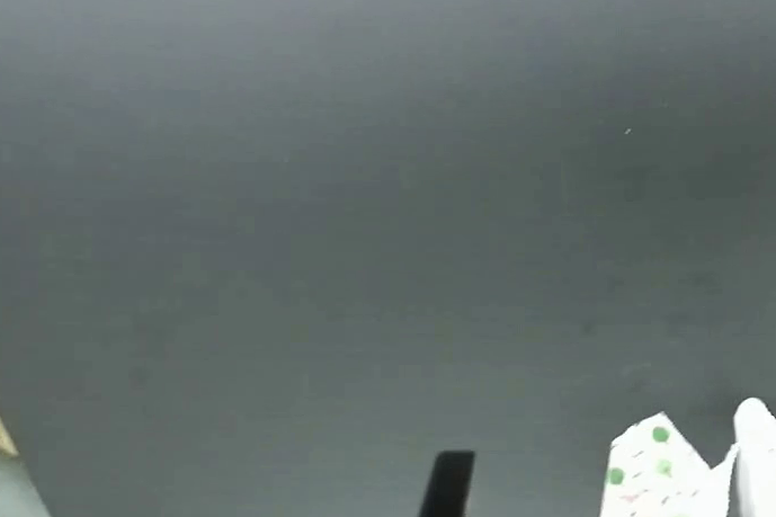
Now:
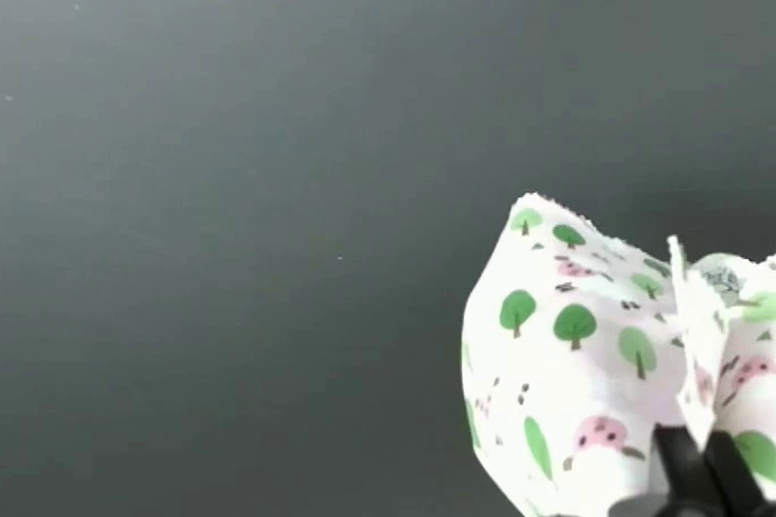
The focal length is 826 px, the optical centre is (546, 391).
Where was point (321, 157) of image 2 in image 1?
[280, 76]
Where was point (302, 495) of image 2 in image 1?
[231, 325]
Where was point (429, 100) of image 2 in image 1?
[366, 53]
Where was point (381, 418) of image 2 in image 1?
[298, 280]
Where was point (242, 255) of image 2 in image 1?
[210, 134]
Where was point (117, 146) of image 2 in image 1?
[126, 32]
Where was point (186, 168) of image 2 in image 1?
[176, 60]
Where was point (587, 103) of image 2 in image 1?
[481, 83]
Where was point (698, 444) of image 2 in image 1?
moved
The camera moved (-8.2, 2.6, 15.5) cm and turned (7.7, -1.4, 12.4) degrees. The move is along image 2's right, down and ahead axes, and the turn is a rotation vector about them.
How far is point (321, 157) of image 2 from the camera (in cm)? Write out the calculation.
In image 1: (280, 76)
Lens distortion: small
Corrected for the turn = (280, 76) rotated by (-7.7, 1.4, -12.4) degrees = (264, 257)
Parallax in y = 257 - 157 = 100 px
Pixels from centre = 257 - 391 = -134 px
Depth = (focal length * move down - pixels from centre * move ahead) / parallax = (826 * 2.6 - (-134) * 15.5) / 100 = (2147.6 - (-2077)) / 100 = 4224.6 / 100 = 42.2 cm
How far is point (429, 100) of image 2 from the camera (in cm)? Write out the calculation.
In image 1: (366, 53)
Lens distortion: small
Corrected for the turn = (366, 53) rotated by (-7.7, 1.4, -12.4) degrees = (340, 219)
Parallax in y = 219 - 100 = 119 px
Pixels from centre = 219 - 391 = -172 px
Depth = (focal length * move down - pixels from centre * move ahead) / parallax = (826 * 2.6 - (-172) * 15.5) / 119 = (2147.6 - (-2666)) / 119 = 4813.6 / 119 = 40.5 cm
